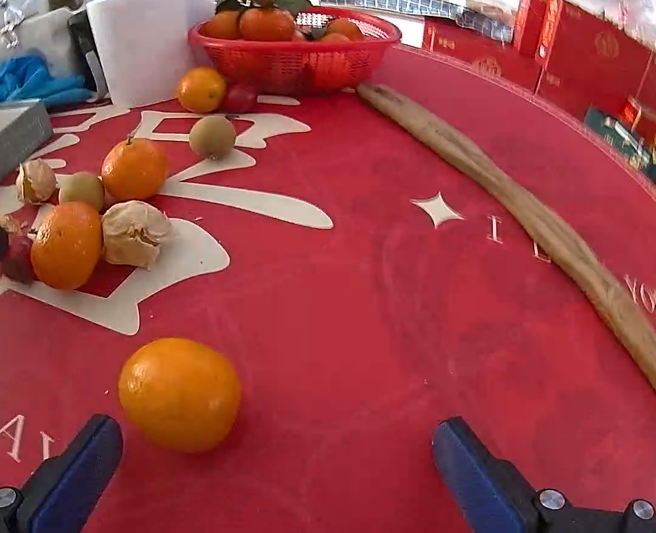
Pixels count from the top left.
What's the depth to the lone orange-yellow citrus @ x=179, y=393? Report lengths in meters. Approximately 0.086 meters.
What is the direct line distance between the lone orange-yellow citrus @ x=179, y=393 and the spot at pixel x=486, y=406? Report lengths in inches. Around 4.0 inches, point to point.
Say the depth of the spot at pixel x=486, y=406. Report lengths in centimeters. The camera is 11.9 centimeters from the spot at pixel x=486, y=406.
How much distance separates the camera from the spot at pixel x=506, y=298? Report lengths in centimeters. I'd say 15.2 centimeters.
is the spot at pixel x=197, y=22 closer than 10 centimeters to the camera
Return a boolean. false
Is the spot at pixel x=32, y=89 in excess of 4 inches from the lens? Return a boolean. true
